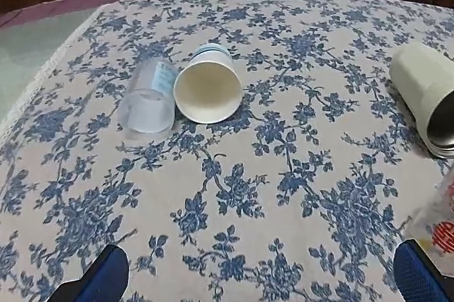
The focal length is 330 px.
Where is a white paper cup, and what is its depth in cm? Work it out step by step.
Pixel: (207, 91)
Edges: (185, 68), (238, 105)
Apparent size = √((238 - 185)² + (105 - 68)²) = 65 px
True size ≈ 6.7 cm
Depth = focal length × true size / apparent size = 330 × 6.7 / 65 = 34.0 cm
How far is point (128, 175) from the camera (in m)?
0.293
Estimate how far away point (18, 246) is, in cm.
22.7
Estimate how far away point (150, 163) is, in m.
0.302
